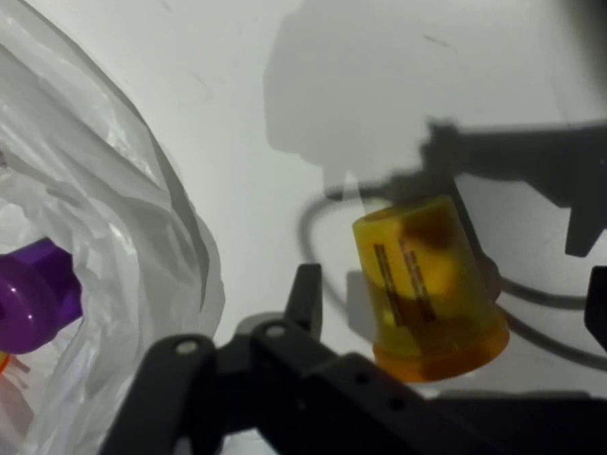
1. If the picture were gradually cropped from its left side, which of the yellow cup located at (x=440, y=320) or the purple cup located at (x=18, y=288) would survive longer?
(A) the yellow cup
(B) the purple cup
A
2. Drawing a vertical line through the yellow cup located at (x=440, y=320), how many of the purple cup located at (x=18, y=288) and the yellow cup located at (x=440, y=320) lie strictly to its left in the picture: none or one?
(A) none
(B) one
B
